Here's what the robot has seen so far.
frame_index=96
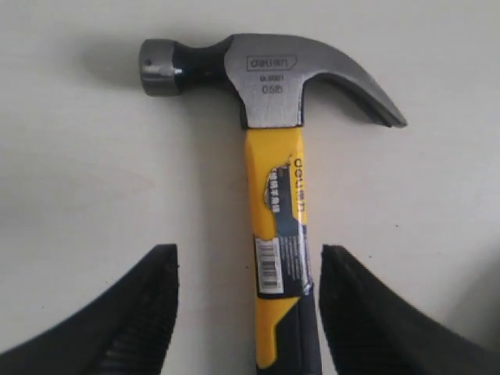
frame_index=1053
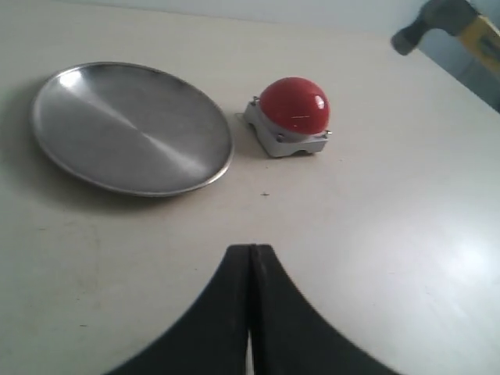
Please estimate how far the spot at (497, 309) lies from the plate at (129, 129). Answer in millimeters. 400 mm
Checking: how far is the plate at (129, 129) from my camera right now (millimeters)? 375 mm
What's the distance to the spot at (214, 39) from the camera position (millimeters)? 584 mm
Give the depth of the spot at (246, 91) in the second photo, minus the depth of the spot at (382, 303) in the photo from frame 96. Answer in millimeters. 428 mm
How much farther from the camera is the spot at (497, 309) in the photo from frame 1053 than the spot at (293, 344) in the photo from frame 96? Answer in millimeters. 221 mm
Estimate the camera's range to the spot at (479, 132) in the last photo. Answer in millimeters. 686 mm
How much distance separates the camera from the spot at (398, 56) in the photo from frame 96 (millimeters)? 180 mm
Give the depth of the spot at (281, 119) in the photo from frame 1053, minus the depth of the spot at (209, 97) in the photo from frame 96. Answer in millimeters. 240 mm
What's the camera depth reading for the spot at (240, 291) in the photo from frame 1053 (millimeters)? 87 mm
